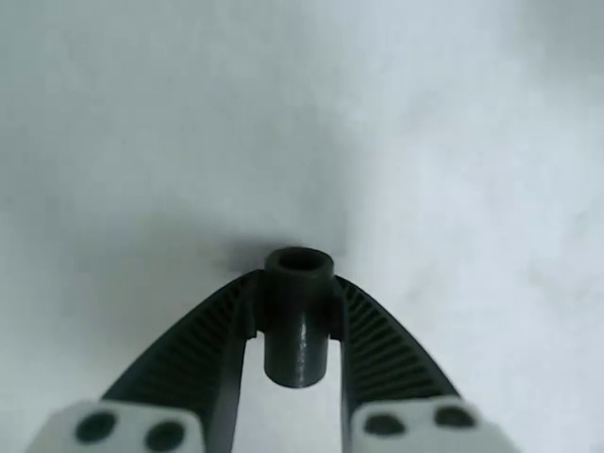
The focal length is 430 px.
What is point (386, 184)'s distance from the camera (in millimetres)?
137

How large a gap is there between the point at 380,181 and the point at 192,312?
70mm

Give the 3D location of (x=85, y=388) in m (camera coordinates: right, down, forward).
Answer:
(-0.090, 0.071, 0.180)

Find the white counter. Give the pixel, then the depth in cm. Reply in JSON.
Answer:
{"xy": [424, 142], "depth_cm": 13.1}

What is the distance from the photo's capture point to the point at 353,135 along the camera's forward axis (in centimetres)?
13.1

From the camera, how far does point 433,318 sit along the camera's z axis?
158 mm

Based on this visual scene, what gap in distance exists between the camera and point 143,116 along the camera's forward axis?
13.1 centimetres

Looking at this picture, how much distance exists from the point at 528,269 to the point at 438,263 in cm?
3.0

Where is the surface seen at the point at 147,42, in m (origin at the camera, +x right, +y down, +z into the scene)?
(-0.043, -0.050, 0.122)

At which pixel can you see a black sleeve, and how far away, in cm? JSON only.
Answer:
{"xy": [298, 329], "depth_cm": 12.5}

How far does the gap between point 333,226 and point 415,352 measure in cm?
5.7

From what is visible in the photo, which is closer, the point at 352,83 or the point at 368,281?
the point at 352,83

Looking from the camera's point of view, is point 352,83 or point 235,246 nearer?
point 352,83

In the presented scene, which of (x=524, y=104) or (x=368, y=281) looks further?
(x=368, y=281)

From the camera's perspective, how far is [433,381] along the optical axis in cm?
8.8

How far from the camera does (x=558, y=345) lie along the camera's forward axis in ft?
0.526

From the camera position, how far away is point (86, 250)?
0.499 ft

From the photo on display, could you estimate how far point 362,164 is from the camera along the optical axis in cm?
13.5

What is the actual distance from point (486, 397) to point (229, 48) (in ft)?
0.530
